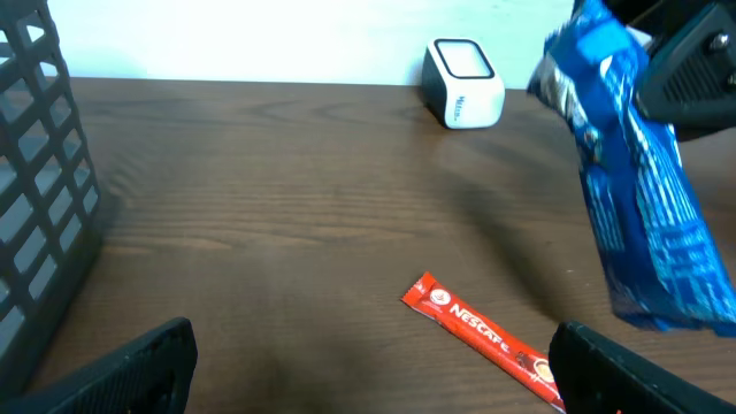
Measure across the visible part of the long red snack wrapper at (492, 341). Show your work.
Physical size ≈ 2.3 cm
Edge pixels: (483, 355), (501, 329)
Size in pixels = √((501 − 483)² + (355 − 329)²) = 32 px
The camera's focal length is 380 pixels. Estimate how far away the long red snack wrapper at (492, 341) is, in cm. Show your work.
Depth = focal length × physical size ÷ size in pixels = 380 × 2.3 ÷ 32 = 27.3 cm
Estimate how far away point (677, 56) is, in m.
0.19
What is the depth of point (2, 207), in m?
0.17
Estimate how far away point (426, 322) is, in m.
0.28
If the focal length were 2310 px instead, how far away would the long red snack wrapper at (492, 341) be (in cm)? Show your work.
Depth = focal length × physical size ÷ size in pixels = 2310 × 2.3 ÷ 32 = 166.0 cm
